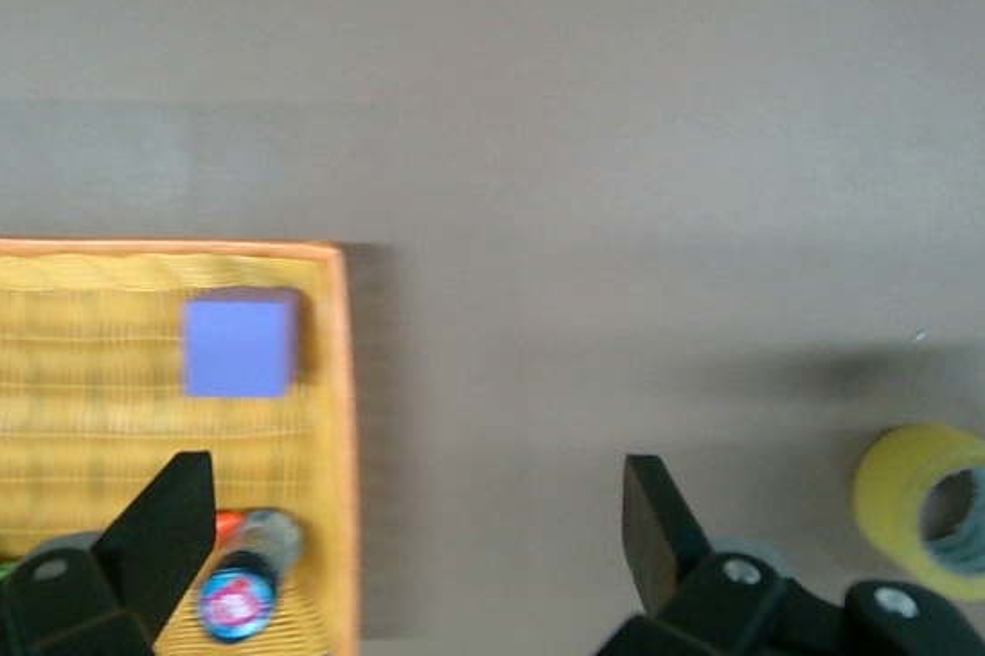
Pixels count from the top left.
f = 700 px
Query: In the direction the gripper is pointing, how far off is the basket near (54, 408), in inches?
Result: 12.4 inches.
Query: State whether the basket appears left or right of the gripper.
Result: Left.
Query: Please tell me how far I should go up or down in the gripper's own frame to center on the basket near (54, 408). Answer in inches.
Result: Down: 3.5 inches.
